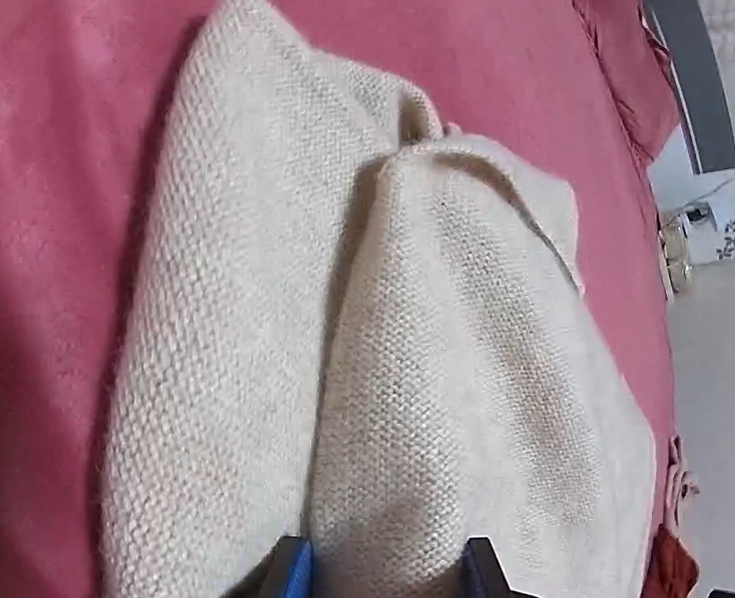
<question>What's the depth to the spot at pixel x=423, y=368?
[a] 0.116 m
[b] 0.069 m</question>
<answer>[a]</answer>
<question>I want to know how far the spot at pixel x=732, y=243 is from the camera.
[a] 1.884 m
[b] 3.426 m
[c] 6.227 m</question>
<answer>[a]</answer>
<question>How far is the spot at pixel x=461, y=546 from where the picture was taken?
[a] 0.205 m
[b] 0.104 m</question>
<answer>[b]</answer>
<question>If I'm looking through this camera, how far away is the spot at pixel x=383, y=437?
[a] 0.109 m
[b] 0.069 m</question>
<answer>[a]</answer>
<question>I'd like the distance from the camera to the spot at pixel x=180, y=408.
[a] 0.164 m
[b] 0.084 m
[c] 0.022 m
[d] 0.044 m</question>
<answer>[b]</answer>
